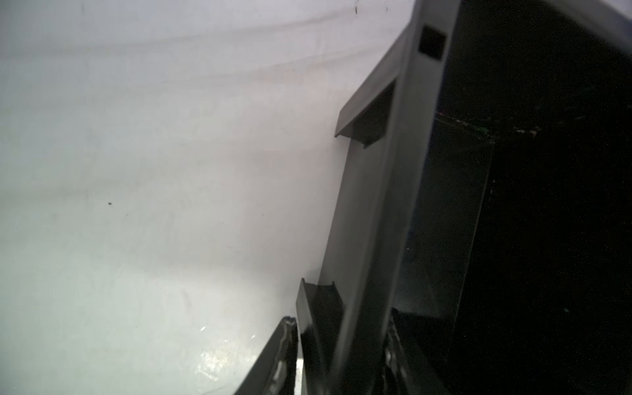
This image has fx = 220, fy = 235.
Taking 32 centimeters as the threshold, is point (434, 250) beyond it from the camera?
[A] Yes
[B] No
Answer: [B]
What's the range from the camera to point (72, 328)?
[A] 10 centimeters
[B] 5 centimeters
[C] 20 centimeters
[D] 3 centimeters
Answer: [A]
Point (557, 38) is less than 4 centimeters from camera, true?
[A] No
[B] Yes
Answer: [A]
